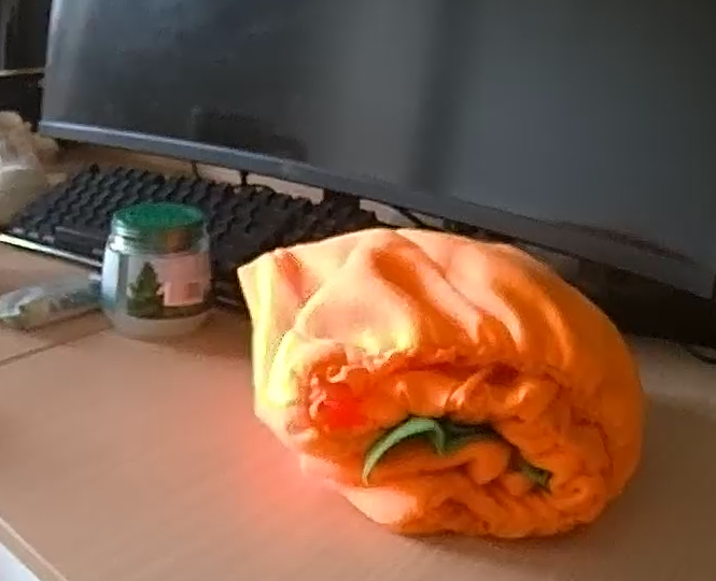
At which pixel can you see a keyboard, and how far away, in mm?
(93, 210), 739 mm

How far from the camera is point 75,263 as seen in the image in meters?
0.709

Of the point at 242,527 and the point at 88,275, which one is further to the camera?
the point at 88,275

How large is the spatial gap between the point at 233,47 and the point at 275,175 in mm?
126

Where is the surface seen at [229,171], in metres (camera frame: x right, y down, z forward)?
(-0.125, -0.118, 0.779)

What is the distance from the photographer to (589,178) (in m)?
0.502

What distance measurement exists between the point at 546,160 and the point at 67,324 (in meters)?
0.365

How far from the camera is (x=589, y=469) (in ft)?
1.157

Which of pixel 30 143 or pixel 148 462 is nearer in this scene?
pixel 148 462

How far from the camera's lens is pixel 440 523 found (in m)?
0.362

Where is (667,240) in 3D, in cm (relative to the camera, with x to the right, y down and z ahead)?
(18.9, -3.5, 47.2)

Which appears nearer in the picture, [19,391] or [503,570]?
[503,570]

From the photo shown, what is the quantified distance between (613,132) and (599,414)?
206mm

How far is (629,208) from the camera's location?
1.595 ft

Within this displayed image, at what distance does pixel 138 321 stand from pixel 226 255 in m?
0.097

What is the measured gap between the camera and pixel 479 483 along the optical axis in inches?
13.98

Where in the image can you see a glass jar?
(156,270)

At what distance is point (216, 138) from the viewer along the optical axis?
722mm

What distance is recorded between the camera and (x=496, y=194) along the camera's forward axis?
1.800ft

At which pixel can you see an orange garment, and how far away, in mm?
(447,394), 350 mm
